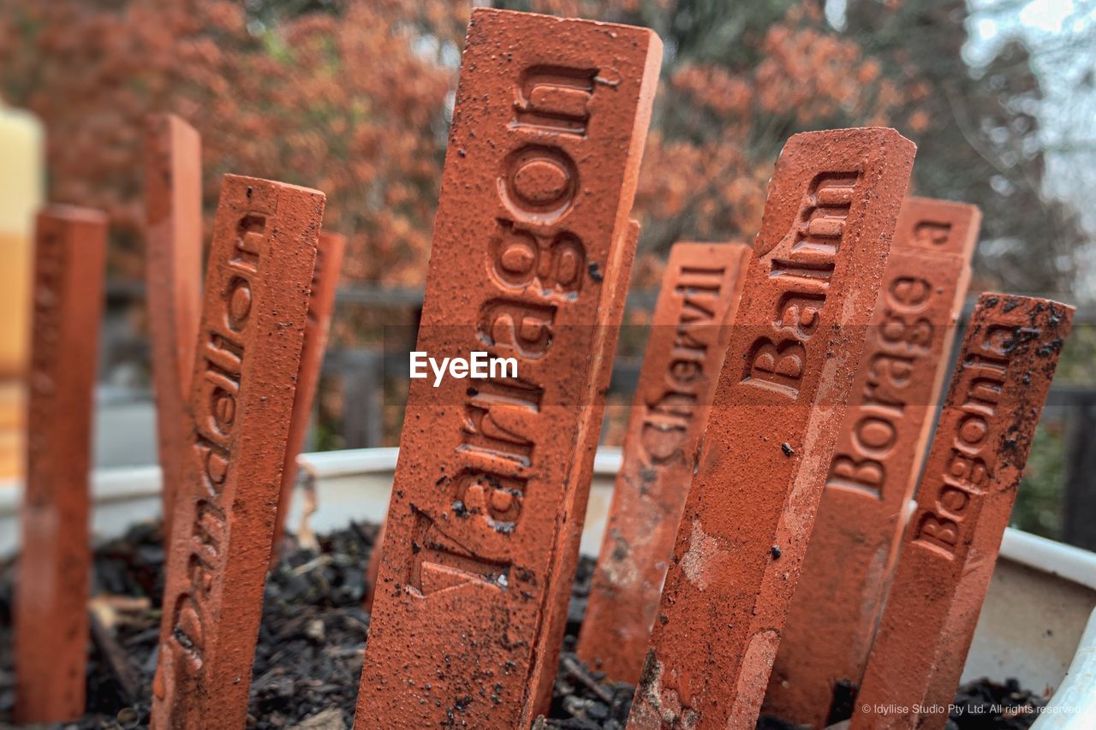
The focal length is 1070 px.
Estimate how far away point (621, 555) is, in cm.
27.8
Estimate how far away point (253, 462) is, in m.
0.21
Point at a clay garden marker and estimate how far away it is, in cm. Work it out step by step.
Location: (531, 420)
Edge pixels: (449, 721), (574, 20)
Size in pixels = √((574 − 449)² + (721 − 20)²) = 712 px
Physical size ≈ 13.5 cm
Depth = focal length × physical size ÷ size in pixels = 1070 × 13.5 ÷ 712 = 20.3 cm
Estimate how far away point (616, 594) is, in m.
0.28
